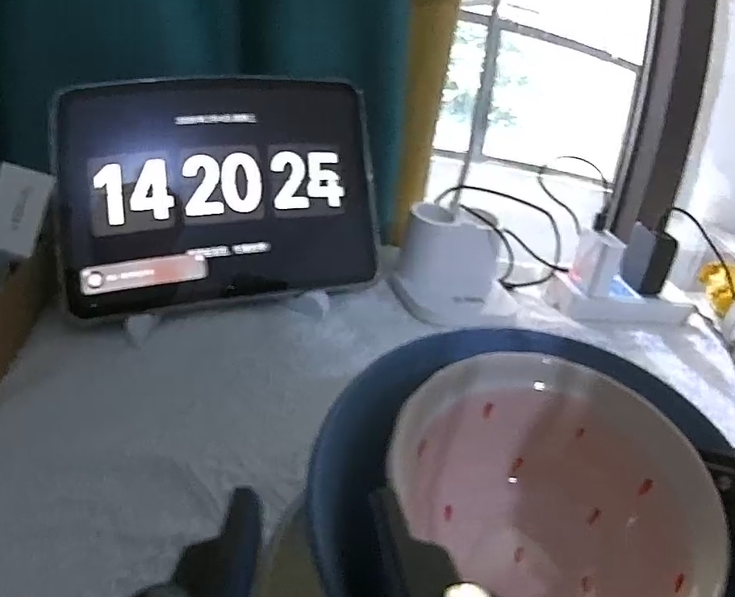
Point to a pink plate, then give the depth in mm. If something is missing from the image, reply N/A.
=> (556, 490), 181 millimetres
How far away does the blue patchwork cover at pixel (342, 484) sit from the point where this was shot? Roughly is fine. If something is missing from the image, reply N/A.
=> N/A
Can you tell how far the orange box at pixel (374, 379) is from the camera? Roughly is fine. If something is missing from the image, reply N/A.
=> N/A
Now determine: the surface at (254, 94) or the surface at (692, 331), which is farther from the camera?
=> The surface at (692, 331).
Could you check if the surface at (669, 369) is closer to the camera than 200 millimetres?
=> Nope.
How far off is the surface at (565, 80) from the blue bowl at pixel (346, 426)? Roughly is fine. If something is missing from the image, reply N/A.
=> 2334 millimetres.
